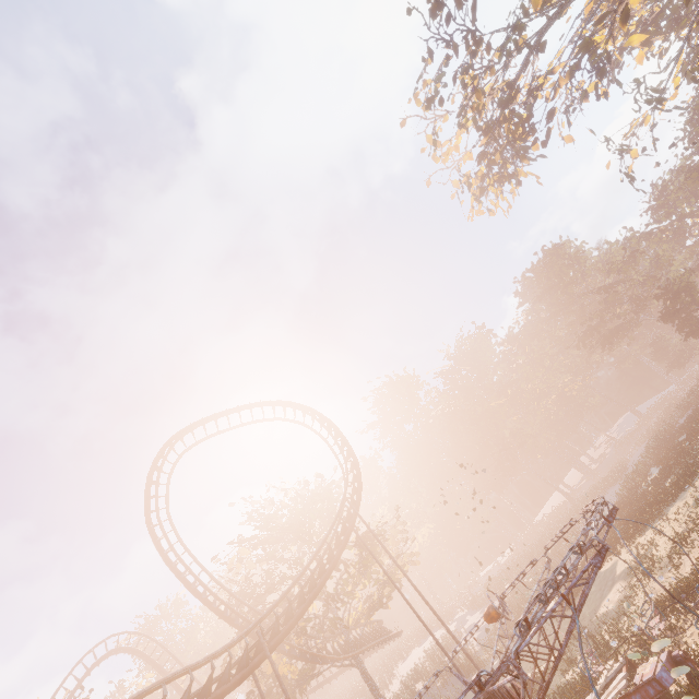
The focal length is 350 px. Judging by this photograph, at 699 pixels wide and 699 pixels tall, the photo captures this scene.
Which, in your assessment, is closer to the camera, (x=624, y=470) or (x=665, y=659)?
(x=665, y=659)

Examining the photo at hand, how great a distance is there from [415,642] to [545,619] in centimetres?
5488

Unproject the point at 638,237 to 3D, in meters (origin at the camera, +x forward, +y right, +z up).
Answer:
(50.41, 41.66, 16.15)

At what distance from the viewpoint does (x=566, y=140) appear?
2658cm

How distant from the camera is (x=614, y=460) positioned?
69.4 metres

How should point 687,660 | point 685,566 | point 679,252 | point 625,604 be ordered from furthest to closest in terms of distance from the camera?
point 679,252 → point 685,566 → point 687,660 → point 625,604

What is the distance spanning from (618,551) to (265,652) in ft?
65.1

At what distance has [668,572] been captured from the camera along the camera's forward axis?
1453cm

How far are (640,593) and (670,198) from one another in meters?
58.5

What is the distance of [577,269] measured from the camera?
178 ft

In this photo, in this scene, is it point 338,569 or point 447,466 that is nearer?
point 338,569

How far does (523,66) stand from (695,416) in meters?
31.3

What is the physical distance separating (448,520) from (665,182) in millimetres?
63780

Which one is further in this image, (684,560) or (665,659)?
(684,560)

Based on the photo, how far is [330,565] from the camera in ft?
62.0

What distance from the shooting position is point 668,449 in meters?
29.3

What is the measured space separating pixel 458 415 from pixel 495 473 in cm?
1276

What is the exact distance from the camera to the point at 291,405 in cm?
2592

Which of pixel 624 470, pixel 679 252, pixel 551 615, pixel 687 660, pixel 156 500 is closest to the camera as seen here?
pixel 551 615

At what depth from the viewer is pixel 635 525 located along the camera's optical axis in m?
20.5

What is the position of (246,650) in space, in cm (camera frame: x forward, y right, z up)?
(1425, -421, -1227)

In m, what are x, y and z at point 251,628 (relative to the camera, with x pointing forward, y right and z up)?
(14.74, -4.12, -11.77)

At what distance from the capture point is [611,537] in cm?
2242
